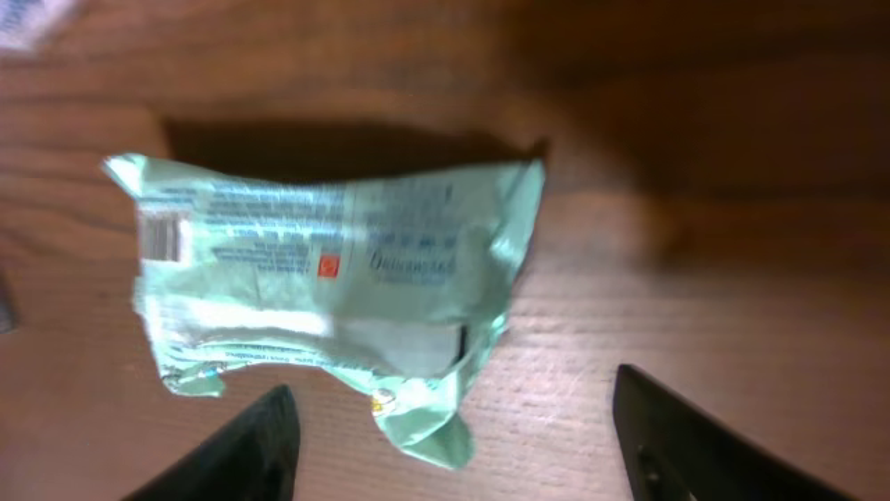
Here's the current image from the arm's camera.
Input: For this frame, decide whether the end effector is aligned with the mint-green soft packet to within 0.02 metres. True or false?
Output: False.
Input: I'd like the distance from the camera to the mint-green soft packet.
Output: About 0.107 metres.
